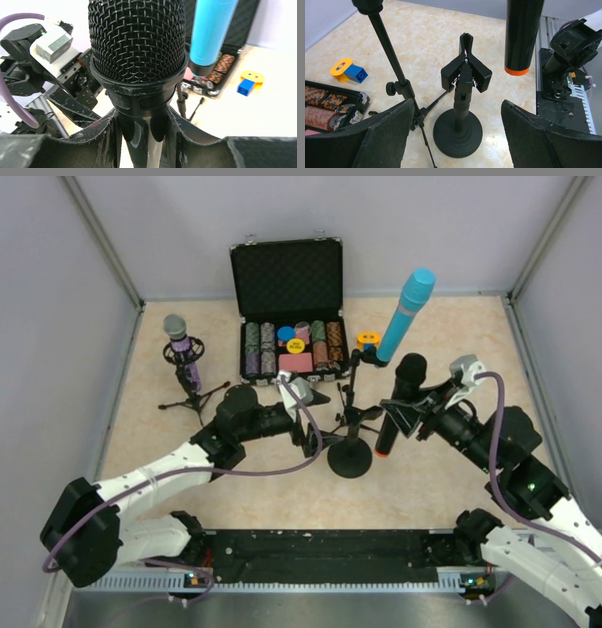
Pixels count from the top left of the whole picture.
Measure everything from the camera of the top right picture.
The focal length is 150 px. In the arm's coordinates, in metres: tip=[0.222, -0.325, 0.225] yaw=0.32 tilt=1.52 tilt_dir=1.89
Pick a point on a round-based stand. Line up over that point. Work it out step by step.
Round-based stand: at (456, 134)
Where the gripper would land: (457, 152)
Gap right in the image ≈ 0.000 m
Gap up in the image ≈ 0.035 m
Image right, in the arm's axes = (cos(yaw), sin(yaw)) = (cos(0.32), sin(0.32)) = (0.949, 0.315)
Image up, in the arm's axes = (-sin(yaw), cos(yaw)) = (-0.315, 0.949)
Move = gap right × image right + gap up × image up = 0.000 × (0.949, 0.315) + 0.035 × (-0.315, 0.949) = (-0.011, 0.033) m
Target = tip + move = (0.222, -0.325) + (-0.011, 0.033) = (0.211, -0.292) m
Distance to move = √((-0.011)² + 0.033²) = 0.035 m
Lined up already (within 0.02 m)? 0.035 ≥ 0.02, so no
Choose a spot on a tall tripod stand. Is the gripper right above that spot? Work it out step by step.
Tall tripod stand: at (389, 52)
Where the gripper would land: (457, 152)
Gap right in the image ≈ -0.076 m
Gap up in the image ≈ 0.058 m
Image right, in the arm's axes = (cos(yaw), sin(yaw)) = (cos(0.32), sin(0.32)) = (0.949, 0.315)
Image up, in the arm's axes = (-sin(yaw), cos(yaw)) = (-0.315, 0.949)
Move = gap right × image right + gap up × image up = -0.076 × (0.949, 0.315) + 0.058 × (-0.315, 0.949) = (-0.090, 0.031) m
Target = tip + move = (0.222, -0.325) + (-0.090, 0.031) = (0.132, -0.294) m
Distance to move = √((-0.090)² + 0.031²) = 0.095 m
Lined up (within 0.02 m)? 0.095 ≥ 0.02, so no
